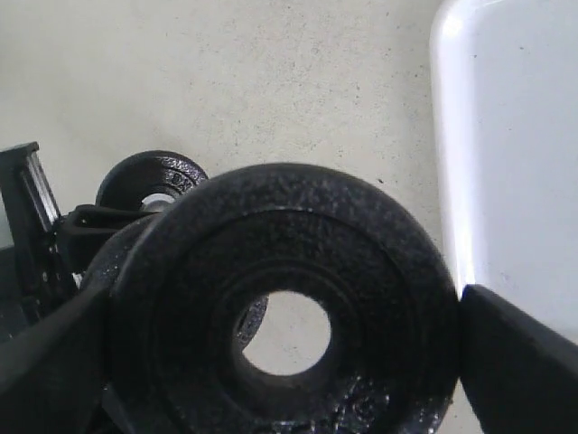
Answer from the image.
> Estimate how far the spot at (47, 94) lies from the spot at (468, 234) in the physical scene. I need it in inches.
Around 23.5 inches.
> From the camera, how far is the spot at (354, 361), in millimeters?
The depth is 95 millimeters.
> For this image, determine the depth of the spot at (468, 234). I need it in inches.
9.8 inches.
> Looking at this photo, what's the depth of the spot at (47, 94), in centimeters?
62.5 centimeters.
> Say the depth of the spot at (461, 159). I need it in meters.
Its depth is about 0.244 meters.
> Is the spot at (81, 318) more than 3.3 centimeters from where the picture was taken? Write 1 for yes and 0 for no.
1
